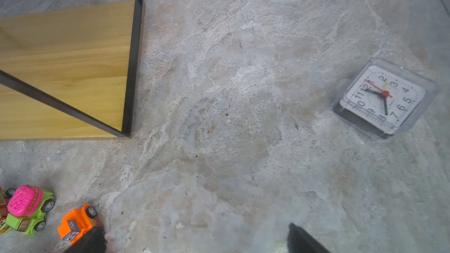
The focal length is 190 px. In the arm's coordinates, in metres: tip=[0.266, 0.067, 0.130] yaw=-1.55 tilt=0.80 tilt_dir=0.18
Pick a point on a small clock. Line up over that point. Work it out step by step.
Small clock: pixel (383, 97)
Spot straight below the gripper: (212, 213)
Error right in the image ≈ 0.168 m
Error up in the image ≈ 0.099 m
Image right, in the arm's axes = (cos(yaw), sin(yaw)) = (cos(-1.55), sin(-1.55)) = (0.021, -1.000)
Image up, in the arm's axes = (-sin(yaw), cos(yaw)) = (1.000, 0.021)
Move = error right * image right + error up * image up = 0.168 * (0.021, -1.000) + 0.099 * (1.000, 0.021) = (0.103, -0.166) m
Goal = tip + move = (0.266, 0.067) + (0.103, -0.166) = (0.369, -0.099) m
Distance to move = sqrt(0.103^2 + (-0.166)^2) = 0.195 m
Lined up before moving (within 0.02 m)? 0.195 >= 0.02, so no
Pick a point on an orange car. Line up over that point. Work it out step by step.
Orange car: pixel (77, 223)
Spot straight below the gripper: (212, 213)
Error right in the image ≈ -0.139 m
Error up in the image ≈ -0.008 m
Image right, in the arm's axes = (cos(yaw), sin(yaw)) = (cos(-1.55), sin(-1.55)) = (0.021, -1.000)
Image up, in the arm's axes = (-sin(yaw), cos(yaw)) = (1.000, 0.021)
Move = error right * image right + error up * image up = -0.139 * (0.021, -1.000) + (-0.008) * (1.000, 0.021) = (-0.011, 0.139) m
Goal = tip + move = (0.266, 0.067) + (-0.011, 0.139) = (0.255, 0.206) m
Distance to move = sqrt((-0.011)^2 + 0.139^2) = 0.139 m
Lined up before moving (within 0.02 m)? 0.139 >= 0.02, so no
